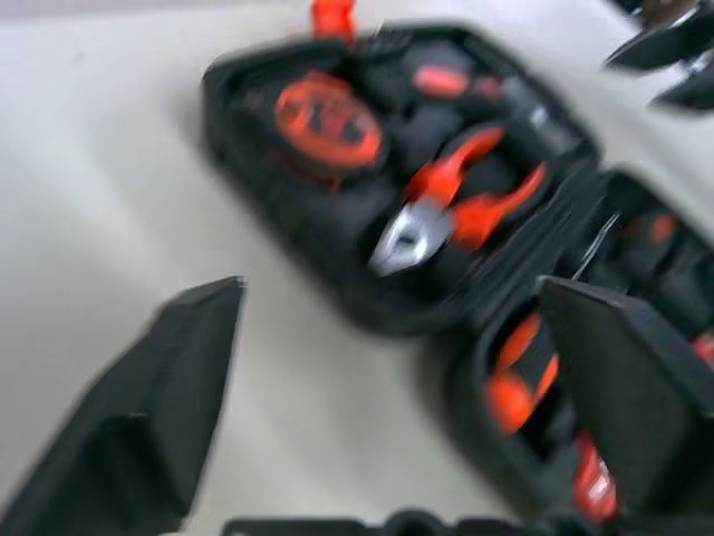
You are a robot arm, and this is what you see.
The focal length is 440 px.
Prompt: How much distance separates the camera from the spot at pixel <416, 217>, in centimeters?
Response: 17.5 cm

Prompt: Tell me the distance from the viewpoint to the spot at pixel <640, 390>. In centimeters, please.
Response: 6.8 cm

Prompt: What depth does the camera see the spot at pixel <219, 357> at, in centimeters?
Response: 8.4 cm

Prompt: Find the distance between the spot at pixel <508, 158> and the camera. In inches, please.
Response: 9.2 in

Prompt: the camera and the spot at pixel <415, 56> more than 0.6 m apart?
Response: no

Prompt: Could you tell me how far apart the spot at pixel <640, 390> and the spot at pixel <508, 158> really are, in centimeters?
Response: 18.8 cm

